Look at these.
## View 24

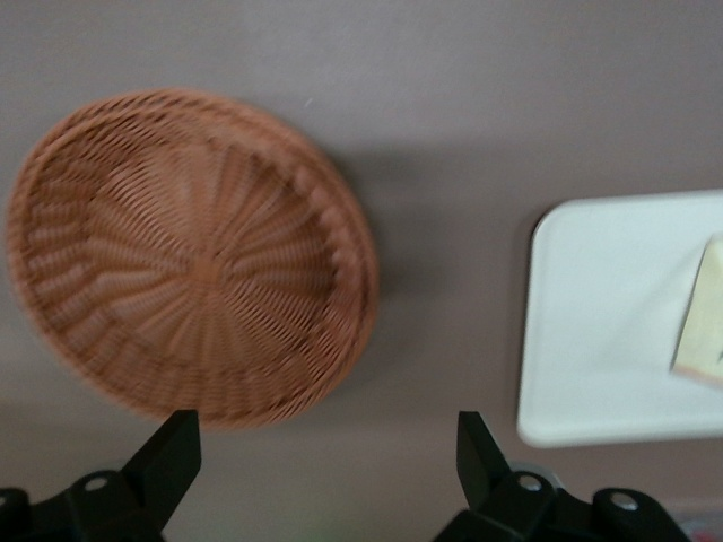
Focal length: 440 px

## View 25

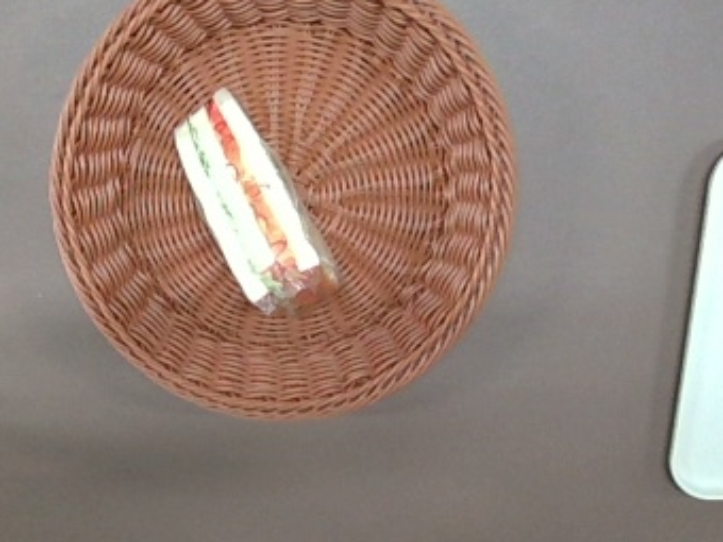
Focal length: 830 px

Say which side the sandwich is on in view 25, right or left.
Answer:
Left.
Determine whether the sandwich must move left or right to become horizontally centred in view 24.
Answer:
Left.
